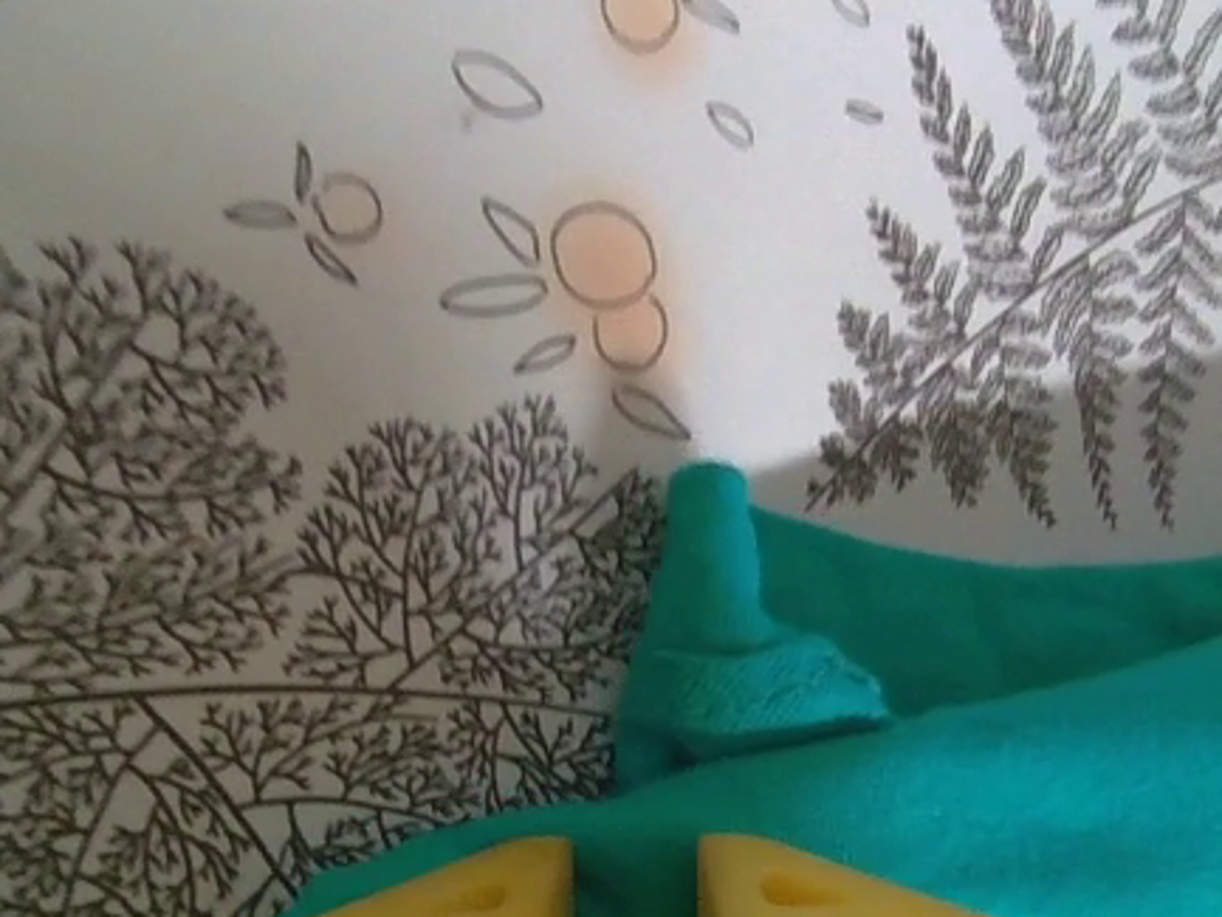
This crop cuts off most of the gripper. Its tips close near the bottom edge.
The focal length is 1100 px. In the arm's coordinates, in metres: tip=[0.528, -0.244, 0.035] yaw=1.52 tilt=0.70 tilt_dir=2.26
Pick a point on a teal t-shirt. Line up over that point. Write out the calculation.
Teal t-shirt: pixel (1172, 766)
Where the gripper would land: (633, 881)
Offset right in the image: about 0.058 m
Offset up in the image: about 0.004 m
Image right, in the arm's axes = (cos(yaw), sin(yaw)) = (cos(1.52), sin(1.52)) = (0.051, 0.999)
Image up, in the arm's axes = (-sin(yaw), cos(yaw)) = (-0.999, 0.051)
Move = offset right * image right + offset up * image up = 0.058 * (0.051, 0.999) + 0.004 * (-0.999, 0.051) = (-0.001, 0.058) m
Target = tip + move = (0.528, -0.244) + (-0.001, 0.058) = (0.527, -0.186) m
Distance to move = sqrt((-0.001)^2 + 0.058^2) = 0.058 m
Already lined up (within 0.02 m)? 0.058 >= 0.02, so no
